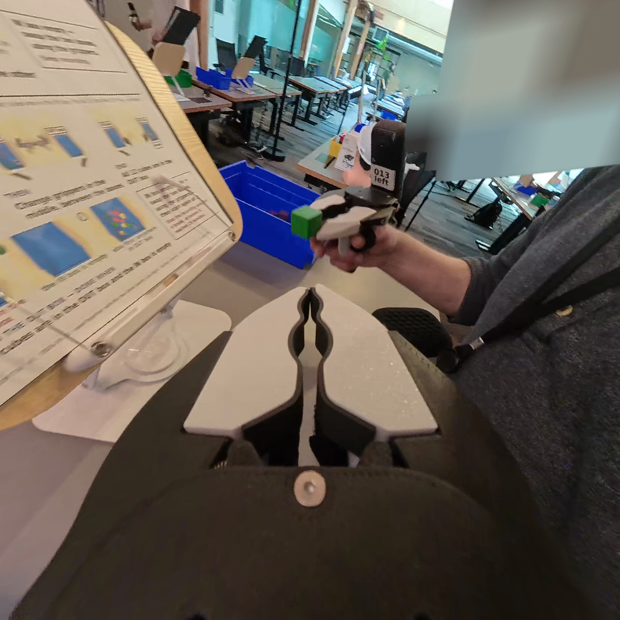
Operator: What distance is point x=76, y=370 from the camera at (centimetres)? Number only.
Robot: 18
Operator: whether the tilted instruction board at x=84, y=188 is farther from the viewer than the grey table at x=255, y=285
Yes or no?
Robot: No.
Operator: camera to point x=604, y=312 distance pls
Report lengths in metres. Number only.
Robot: 0.20
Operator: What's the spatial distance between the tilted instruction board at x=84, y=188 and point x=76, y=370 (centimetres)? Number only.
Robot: 14
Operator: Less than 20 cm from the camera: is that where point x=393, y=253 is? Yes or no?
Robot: No.
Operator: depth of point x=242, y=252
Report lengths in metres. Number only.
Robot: 0.60
